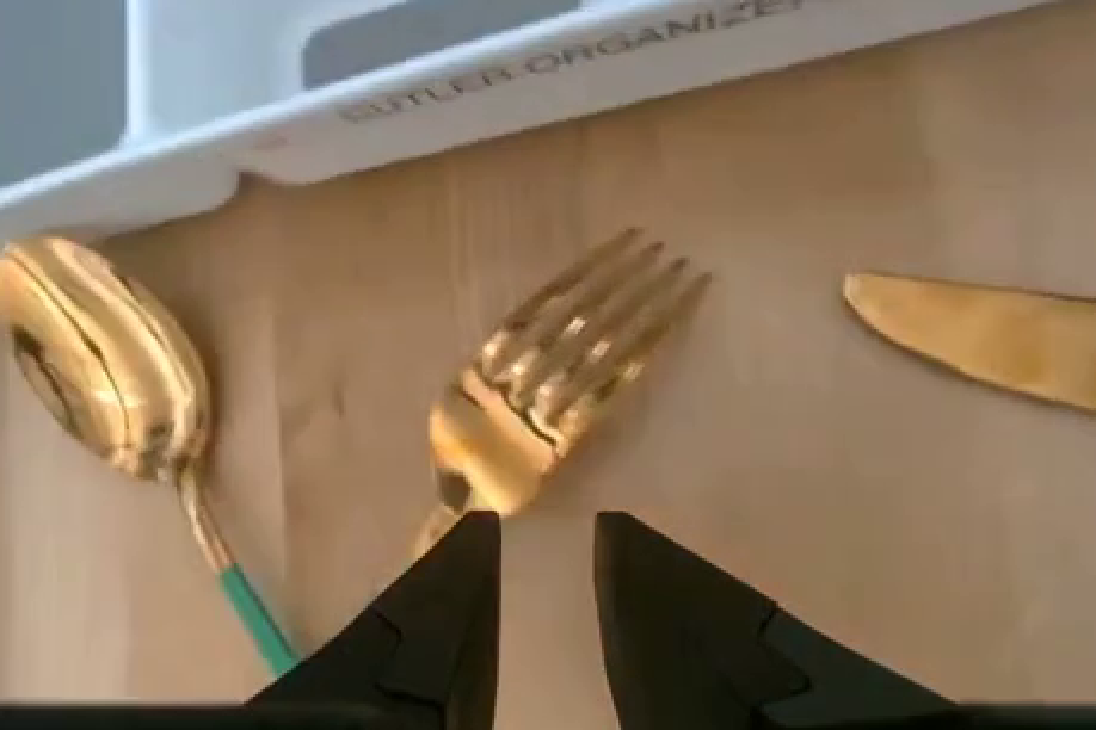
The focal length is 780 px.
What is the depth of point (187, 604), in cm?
18.5
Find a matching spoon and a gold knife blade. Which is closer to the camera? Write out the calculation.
Matching spoon: pixel (103, 378), depth ~ 17.5 cm
Gold knife blade: pixel (1080, 356), depth ~ 12.7 cm
Compare the depths: 12.7 < 17.5
Answer: gold knife blade
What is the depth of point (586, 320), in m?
0.148
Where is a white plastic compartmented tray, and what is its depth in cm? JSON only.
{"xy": [199, 91], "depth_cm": 15.4}
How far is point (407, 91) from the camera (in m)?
0.130
